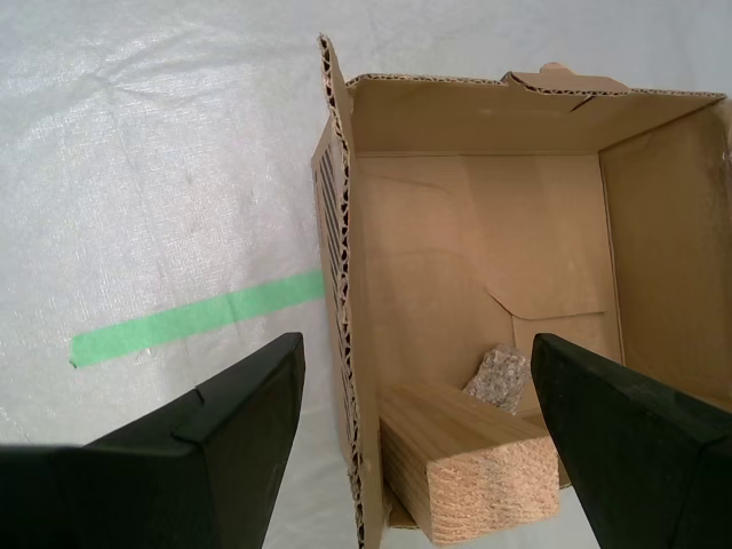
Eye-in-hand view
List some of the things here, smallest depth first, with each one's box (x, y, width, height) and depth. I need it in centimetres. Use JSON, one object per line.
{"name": "wooden block", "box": [380, 383, 179, 161], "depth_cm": 18.2}
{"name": "green tape strip", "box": [70, 270, 254, 98], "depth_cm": 26.3}
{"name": "gray stone", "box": [464, 344, 67, 70], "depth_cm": 29.8}
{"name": "cardboard box", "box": [312, 37, 420, 512], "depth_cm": 32.0}

